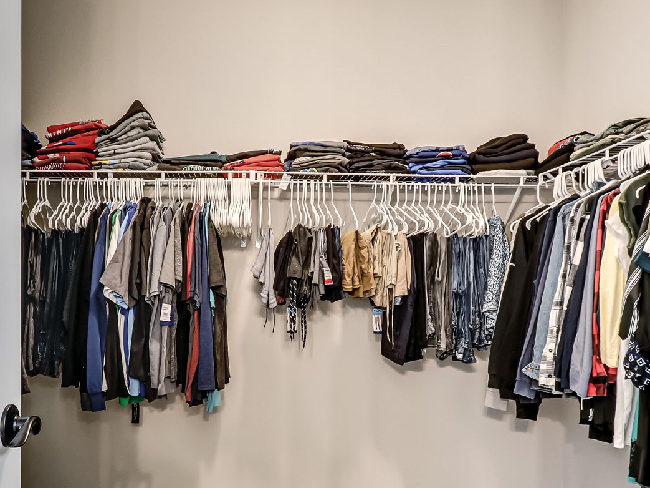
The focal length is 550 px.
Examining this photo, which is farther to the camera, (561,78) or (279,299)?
(561,78)

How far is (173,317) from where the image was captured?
2316mm

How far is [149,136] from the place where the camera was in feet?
8.57

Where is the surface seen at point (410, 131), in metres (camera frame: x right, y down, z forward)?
(0.43, -0.58, 3.08)

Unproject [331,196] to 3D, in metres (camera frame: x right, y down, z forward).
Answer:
(0.02, -0.23, 2.91)

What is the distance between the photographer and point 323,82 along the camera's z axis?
303cm

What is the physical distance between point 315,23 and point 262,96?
482mm

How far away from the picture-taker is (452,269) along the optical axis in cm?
270

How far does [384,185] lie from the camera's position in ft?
9.56

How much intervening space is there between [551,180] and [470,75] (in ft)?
2.44

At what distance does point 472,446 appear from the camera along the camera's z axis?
2913 mm

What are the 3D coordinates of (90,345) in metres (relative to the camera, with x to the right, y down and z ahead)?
(-1.04, 0.45, 2.29)

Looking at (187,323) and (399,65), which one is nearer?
(187,323)

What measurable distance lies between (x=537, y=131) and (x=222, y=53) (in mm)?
1742

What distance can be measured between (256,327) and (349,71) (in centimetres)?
144

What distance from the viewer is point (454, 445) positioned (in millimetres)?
2897

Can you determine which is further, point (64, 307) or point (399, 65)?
point (399, 65)

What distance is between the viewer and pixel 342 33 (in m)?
3.08

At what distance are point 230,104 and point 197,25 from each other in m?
0.45

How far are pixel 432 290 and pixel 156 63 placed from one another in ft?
6.02

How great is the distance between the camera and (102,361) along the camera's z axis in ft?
7.52
